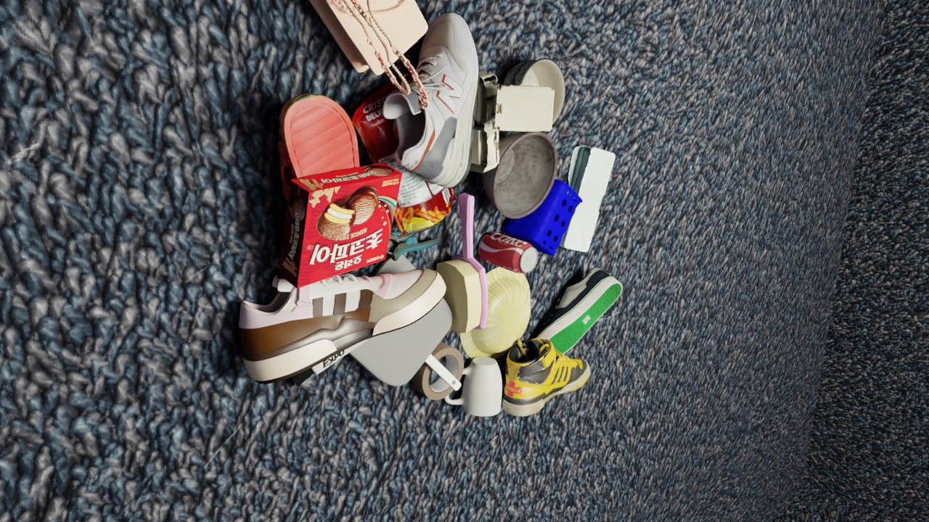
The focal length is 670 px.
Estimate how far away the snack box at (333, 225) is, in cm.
85.6
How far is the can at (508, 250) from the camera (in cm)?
111.9
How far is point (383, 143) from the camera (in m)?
0.911
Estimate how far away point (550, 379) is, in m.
1.206
